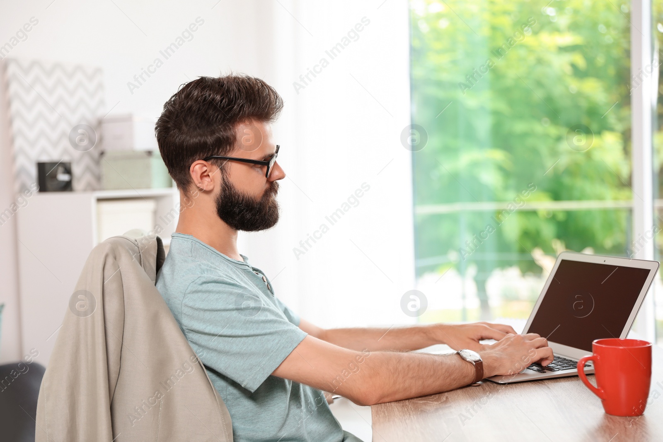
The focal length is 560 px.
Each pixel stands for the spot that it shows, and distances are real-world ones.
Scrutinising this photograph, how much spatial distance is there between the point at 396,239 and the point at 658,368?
2050 mm

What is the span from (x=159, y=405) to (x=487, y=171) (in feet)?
8.85

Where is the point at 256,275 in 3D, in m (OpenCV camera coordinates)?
(-0.17, 0.12, 1.28)

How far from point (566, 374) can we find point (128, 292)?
86cm

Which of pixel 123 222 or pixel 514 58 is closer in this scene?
pixel 123 222

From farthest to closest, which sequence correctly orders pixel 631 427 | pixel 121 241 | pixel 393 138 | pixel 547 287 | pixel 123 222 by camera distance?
pixel 393 138 > pixel 123 222 > pixel 547 287 > pixel 121 241 > pixel 631 427

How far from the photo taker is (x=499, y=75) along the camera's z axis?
325cm

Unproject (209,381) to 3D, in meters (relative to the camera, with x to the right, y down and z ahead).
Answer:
(-0.22, 0.29, 1.03)

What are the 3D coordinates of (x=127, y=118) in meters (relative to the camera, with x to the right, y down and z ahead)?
(-0.87, -0.44, 2.42)

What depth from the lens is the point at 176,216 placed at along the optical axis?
2.55 meters

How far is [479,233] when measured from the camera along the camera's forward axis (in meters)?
3.38

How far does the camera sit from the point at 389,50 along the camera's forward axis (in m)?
3.15

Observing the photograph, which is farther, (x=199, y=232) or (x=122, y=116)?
(x=122, y=116)

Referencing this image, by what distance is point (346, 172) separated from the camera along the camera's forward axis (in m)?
3.18

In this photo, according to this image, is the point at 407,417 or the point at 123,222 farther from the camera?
the point at 123,222

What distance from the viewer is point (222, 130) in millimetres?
1279

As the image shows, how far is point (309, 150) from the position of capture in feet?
10.6

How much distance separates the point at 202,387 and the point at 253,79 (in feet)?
2.46

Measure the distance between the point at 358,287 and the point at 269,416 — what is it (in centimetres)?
207

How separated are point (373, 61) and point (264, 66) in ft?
2.15

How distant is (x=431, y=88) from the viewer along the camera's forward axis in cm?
339

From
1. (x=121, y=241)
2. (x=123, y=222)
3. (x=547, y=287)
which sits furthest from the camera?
(x=123, y=222)

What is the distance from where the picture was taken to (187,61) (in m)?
3.04
